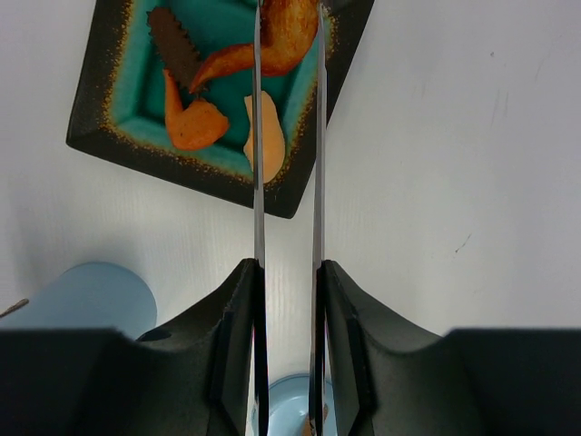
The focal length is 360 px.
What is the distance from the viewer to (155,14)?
278mm

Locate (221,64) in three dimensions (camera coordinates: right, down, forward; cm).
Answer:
(-4.4, -9.5, 21.5)

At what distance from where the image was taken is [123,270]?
13.50 inches

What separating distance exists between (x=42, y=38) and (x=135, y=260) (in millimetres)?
205

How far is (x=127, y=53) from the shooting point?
0.956ft

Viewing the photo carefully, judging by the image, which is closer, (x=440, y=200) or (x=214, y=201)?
(x=214, y=201)

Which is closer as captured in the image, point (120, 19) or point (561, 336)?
point (561, 336)

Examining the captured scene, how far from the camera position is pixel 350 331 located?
3.03 inches

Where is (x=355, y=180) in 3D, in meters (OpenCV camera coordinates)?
(0.060, -0.041, 0.350)

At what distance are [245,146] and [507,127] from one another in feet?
0.86

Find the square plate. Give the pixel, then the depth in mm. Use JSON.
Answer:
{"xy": [182, 169], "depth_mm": 312}

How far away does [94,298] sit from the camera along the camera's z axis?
0.929ft

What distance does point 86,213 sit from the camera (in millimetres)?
329

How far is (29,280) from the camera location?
0.34 m

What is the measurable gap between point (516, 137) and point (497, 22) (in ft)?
0.37

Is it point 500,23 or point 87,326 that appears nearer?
point 87,326

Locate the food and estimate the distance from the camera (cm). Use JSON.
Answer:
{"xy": [195, 123], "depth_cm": 29.4}

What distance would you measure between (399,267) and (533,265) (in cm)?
15.7

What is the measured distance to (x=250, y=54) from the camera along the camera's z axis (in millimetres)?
211
